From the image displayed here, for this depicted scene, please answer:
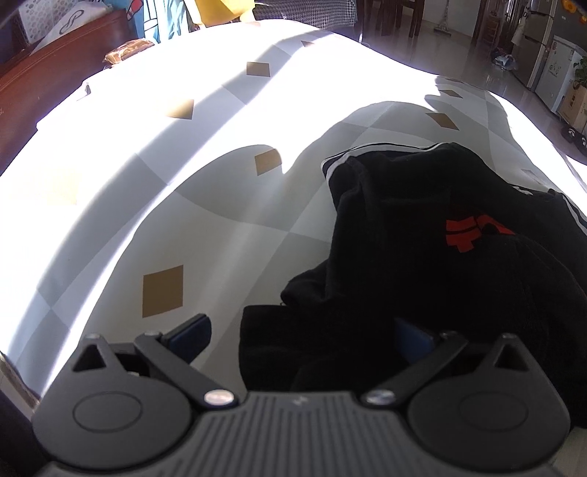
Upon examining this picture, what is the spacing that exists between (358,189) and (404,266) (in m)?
0.066

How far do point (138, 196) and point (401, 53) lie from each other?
2725 mm

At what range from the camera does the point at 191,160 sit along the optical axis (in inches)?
11.86

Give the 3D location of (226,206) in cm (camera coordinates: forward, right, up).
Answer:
(27.5, -7.6, 4.8)

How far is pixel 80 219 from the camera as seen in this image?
0.711 feet

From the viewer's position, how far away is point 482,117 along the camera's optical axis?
38.2 centimetres

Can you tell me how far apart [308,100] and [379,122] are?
5.57 inches

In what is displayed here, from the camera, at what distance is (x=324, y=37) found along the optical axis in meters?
0.561

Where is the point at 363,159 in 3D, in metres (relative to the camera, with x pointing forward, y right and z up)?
(0.216, 0.053, 0.079)

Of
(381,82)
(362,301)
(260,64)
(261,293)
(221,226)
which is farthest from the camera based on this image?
(381,82)

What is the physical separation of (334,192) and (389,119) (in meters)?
0.193

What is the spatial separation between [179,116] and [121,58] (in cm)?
27.9

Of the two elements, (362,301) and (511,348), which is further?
(362,301)

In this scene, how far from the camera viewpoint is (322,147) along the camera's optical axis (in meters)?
0.288

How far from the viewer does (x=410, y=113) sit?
0.335 meters

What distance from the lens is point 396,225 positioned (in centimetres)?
16.9

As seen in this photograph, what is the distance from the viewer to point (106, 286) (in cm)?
21.5

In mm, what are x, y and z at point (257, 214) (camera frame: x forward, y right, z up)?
(253, -40, 36)

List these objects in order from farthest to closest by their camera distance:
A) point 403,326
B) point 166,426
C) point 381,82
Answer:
point 381,82 > point 403,326 > point 166,426

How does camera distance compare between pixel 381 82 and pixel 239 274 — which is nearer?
pixel 239 274

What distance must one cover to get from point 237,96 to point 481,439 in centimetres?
46.2

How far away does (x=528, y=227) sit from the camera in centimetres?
18.2

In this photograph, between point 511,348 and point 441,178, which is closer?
point 511,348
